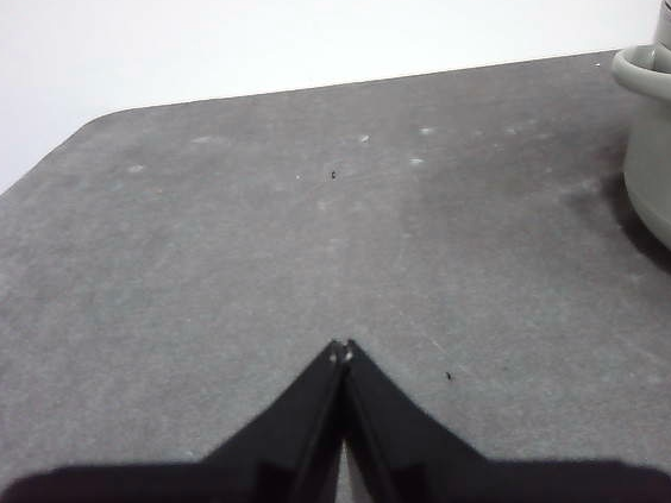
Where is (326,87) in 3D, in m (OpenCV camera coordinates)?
(-0.012, -0.220, 0.721)

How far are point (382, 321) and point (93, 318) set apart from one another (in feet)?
0.626

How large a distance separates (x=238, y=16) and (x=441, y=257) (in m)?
0.484

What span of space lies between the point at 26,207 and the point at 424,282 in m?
0.402

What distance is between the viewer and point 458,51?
698 millimetres

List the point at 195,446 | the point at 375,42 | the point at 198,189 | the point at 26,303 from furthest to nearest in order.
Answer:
the point at 375,42
the point at 198,189
the point at 26,303
the point at 195,446

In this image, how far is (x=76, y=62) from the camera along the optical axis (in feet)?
2.376

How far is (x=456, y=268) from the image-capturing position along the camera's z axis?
0.348 m

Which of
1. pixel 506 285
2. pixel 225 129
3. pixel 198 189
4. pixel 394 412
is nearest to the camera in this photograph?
pixel 394 412

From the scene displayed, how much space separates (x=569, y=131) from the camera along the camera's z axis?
496 mm

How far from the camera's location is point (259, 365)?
0.299m

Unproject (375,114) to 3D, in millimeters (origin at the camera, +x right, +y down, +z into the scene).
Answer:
(45, -154, 608)

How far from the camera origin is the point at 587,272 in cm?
32.5

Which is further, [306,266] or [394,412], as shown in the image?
[306,266]

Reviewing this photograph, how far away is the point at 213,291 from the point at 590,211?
0.268 m

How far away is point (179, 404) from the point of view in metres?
0.284

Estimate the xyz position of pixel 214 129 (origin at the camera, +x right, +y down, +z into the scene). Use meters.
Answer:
(-0.142, -0.145, 0.640)

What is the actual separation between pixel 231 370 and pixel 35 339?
14.2 centimetres

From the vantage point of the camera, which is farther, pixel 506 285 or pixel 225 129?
pixel 225 129

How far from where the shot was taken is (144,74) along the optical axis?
73.0 centimetres

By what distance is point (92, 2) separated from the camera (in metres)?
0.683

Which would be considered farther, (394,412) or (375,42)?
(375,42)

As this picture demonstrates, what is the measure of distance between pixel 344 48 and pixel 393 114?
6.26 inches
